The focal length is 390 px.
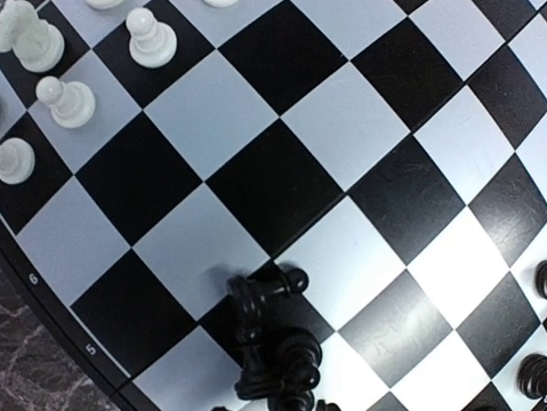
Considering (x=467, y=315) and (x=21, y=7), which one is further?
(x=467, y=315)

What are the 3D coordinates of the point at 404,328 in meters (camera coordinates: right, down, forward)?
(0.045, 0.042, 0.125)

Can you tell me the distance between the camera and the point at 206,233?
0.121 m

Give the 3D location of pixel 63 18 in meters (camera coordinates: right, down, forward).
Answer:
(-0.076, -0.069, 0.118)

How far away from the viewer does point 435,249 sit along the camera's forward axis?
0.414ft

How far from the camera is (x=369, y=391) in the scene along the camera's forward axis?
0.124 metres

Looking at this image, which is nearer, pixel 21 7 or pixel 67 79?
pixel 21 7

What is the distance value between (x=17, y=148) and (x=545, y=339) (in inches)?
8.36

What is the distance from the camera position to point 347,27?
125mm

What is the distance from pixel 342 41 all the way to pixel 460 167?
6.0 cm

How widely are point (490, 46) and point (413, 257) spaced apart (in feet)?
0.292

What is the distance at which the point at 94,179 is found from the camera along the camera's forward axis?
11.9 centimetres

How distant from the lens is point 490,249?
12.8 cm

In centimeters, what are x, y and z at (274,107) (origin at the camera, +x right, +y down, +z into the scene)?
(0.0, -3.1, 12.3)

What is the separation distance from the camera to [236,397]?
121 millimetres

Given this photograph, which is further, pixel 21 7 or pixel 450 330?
pixel 450 330

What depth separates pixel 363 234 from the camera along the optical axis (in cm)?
12.4

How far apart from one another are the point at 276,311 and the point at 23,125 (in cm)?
10.9

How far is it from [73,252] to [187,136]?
54 mm

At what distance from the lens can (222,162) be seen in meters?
0.122

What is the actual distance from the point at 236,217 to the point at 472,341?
0.097m
